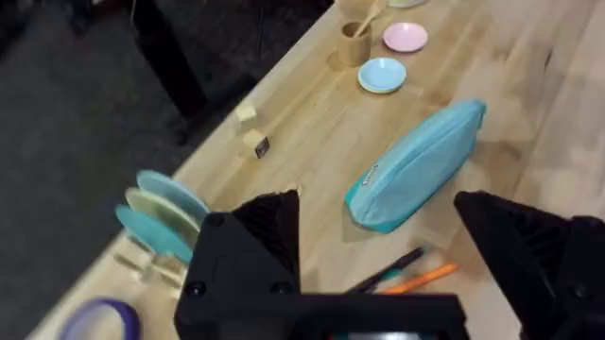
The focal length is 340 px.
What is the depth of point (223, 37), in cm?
211.3
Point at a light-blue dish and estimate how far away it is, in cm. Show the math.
Pixel: (383, 74)
Opposite edges: (357, 75), (406, 75)
Apparent size = 406 − 357 = 49 px
Actual size ≈ 8.1 cm
Depth = focal length × actual size / apparent size = 340 × 8.1 / 49 = 56.2 cm
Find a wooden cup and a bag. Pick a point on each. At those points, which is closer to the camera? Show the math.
Wooden cup: at (354, 46), depth ≈ 59.3 cm
Bag: at (427, 155), depth ≈ 41.6 cm
Comparison: 41.6 < 59.3
Closer: bag
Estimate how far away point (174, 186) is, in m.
0.405
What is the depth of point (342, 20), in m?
0.702
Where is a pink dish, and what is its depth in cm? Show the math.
Pixel: (406, 36)
Opposite edges: (383, 37), (427, 37)
Apparent size = 427 − 383 = 44 px
Actual size ≈ 8.0 cm
Depth = focal length × actual size / apparent size = 340 × 8.0 / 44 = 61.8 cm
